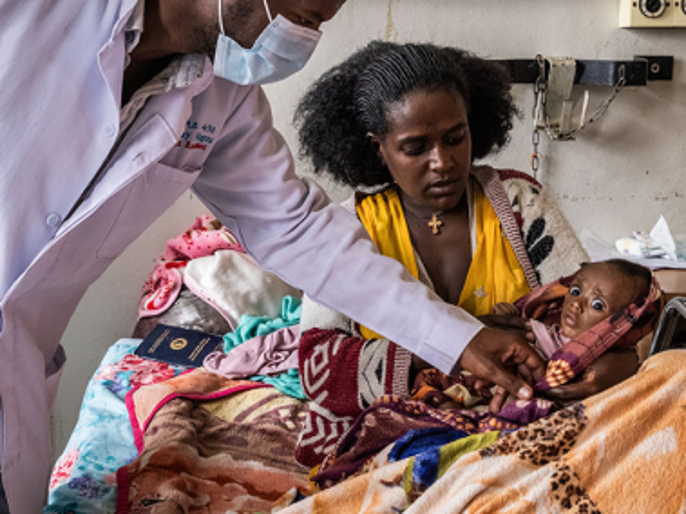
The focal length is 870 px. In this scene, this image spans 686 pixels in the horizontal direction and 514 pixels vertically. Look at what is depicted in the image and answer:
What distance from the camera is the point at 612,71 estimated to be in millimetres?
3143

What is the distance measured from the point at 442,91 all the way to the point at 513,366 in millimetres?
777

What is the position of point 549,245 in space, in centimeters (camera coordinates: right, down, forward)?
(54, -3, 224)

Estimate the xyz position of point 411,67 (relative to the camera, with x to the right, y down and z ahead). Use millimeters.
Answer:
(183, -503, 2264)

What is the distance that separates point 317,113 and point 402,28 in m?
0.89

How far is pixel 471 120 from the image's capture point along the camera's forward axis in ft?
8.35

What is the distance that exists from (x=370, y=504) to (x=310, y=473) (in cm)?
46

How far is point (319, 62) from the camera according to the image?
3226 millimetres

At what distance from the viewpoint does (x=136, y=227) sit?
1639 millimetres

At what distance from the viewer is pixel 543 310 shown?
200 centimetres

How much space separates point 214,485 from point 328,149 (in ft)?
3.40

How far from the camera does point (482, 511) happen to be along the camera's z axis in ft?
4.53

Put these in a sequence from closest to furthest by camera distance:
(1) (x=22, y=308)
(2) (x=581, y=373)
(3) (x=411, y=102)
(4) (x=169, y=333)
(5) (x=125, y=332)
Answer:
(1) (x=22, y=308)
(2) (x=581, y=373)
(3) (x=411, y=102)
(4) (x=169, y=333)
(5) (x=125, y=332)

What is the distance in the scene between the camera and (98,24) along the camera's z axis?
1.41m

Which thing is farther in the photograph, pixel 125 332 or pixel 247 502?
pixel 125 332

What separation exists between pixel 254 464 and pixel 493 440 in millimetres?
657

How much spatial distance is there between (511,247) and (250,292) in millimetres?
1017

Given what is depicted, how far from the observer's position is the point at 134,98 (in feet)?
4.89

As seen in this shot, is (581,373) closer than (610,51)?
Yes

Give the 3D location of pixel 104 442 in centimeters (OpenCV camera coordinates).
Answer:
(-59, 45, 219)

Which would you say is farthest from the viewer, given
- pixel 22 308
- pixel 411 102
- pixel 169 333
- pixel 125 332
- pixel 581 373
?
pixel 125 332

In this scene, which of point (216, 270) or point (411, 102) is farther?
point (216, 270)

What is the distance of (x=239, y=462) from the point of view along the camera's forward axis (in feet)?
6.50
